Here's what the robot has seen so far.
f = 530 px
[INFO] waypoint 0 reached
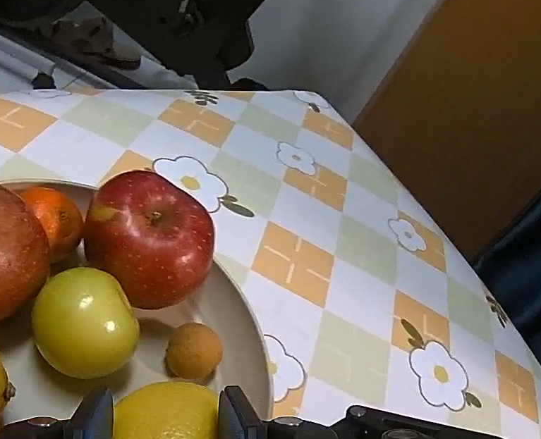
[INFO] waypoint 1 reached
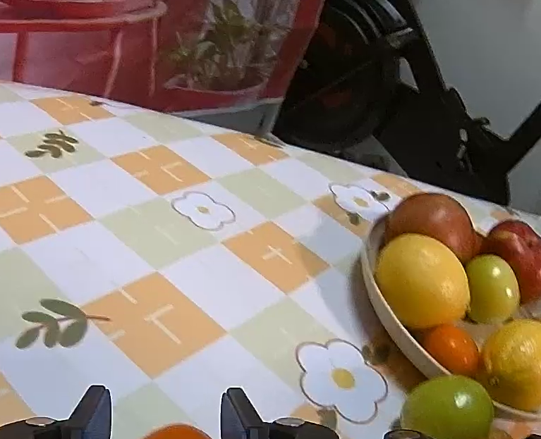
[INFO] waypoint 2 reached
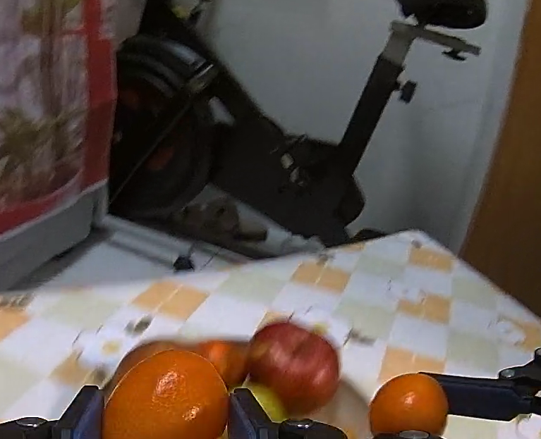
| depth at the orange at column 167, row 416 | 131mm |
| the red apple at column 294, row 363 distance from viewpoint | 321mm |
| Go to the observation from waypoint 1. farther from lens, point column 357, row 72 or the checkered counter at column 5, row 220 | point column 357, row 72 |
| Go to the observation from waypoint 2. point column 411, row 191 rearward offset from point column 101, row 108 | 253mm |
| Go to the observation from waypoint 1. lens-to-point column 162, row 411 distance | 220mm |
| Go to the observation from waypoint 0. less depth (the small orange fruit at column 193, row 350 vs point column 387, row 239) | the small orange fruit at column 193, row 350 |
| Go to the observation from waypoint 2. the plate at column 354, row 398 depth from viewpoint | 346mm |
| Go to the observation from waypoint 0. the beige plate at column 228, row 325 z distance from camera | 268mm |
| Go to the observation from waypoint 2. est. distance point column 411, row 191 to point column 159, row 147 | 709mm |
